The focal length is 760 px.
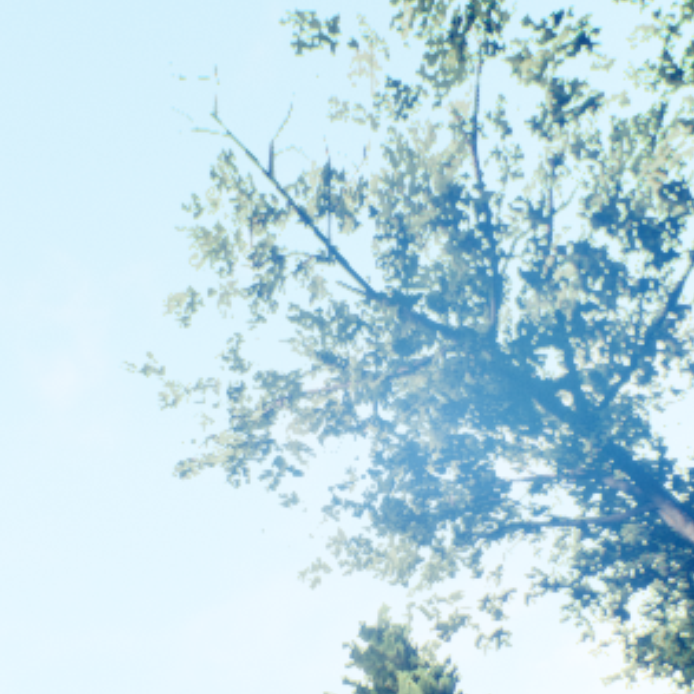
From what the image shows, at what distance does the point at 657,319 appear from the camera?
18.1 metres

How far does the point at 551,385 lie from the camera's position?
20.0 meters

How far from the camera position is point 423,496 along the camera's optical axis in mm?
22062

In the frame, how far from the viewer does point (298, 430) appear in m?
20.0

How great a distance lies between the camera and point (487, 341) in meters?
17.8

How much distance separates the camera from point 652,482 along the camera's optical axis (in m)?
17.4

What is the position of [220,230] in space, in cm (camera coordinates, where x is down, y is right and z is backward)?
(-271, -315, -2013)

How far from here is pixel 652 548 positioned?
20.2m

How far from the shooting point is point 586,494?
2561 cm

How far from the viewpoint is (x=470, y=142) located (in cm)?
1771
